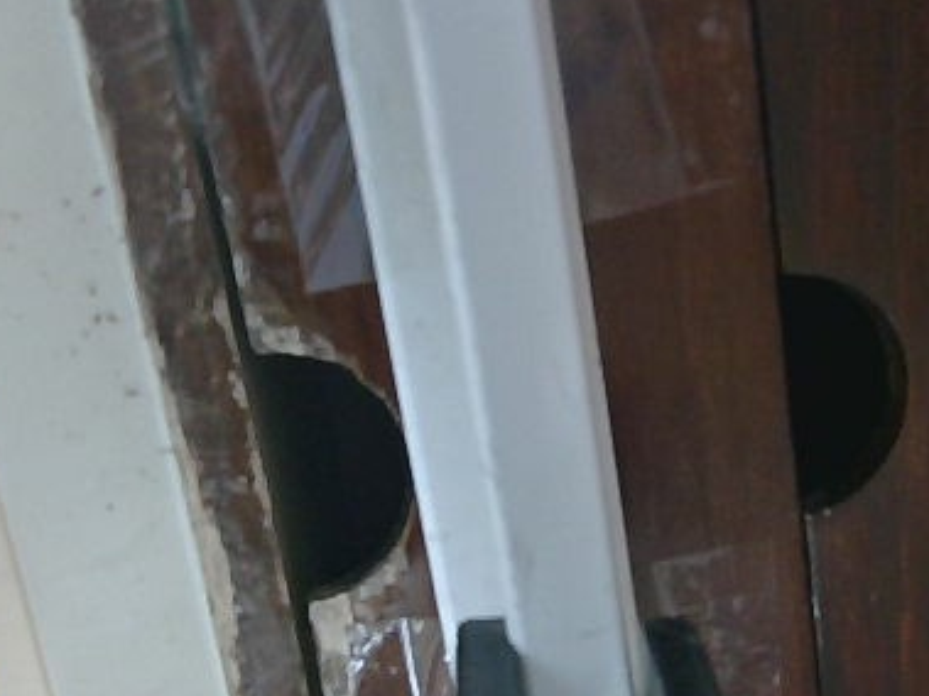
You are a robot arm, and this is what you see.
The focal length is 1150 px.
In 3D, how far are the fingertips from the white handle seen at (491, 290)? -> Close to 5.8 centimeters.
